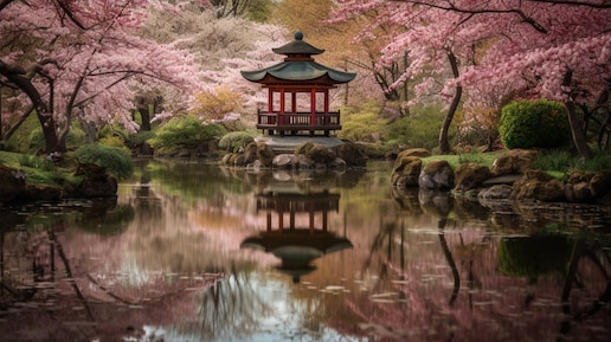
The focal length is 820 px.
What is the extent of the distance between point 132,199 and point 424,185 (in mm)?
7654

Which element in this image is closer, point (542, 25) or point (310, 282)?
point (310, 282)

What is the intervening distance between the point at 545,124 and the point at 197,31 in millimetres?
30539

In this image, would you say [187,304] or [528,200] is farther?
[528,200]

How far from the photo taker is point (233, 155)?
35.4 meters

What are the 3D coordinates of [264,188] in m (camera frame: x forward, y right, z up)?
(21.04, -1.05, -0.45)

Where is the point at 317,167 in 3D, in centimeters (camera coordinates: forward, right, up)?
(3191, 48, 14)

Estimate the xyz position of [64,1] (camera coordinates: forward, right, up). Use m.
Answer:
(18.65, -5.48, 3.85)

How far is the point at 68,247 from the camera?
32.6 feet

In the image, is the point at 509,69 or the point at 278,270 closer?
the point at 278,270

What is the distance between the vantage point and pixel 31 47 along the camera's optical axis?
2276cm

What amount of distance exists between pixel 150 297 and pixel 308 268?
2.22m

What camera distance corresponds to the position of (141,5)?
791 inches

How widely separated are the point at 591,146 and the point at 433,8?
501 cm

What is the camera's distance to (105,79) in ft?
73.4

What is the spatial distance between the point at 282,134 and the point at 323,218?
22.8 meters

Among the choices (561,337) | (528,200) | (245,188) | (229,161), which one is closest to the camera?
(561,337)

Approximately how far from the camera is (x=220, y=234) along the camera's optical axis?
11.8m

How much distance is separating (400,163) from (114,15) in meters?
8.75

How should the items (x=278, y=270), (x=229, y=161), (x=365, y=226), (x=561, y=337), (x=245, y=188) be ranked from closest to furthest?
(x=561, y=337), (x=278, y=270), (x=365, y=226), (x=245, y=188), (x=229, y=161)

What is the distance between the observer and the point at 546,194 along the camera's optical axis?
16.0 meters

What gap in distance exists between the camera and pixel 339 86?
145 ft

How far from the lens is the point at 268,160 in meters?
32.7
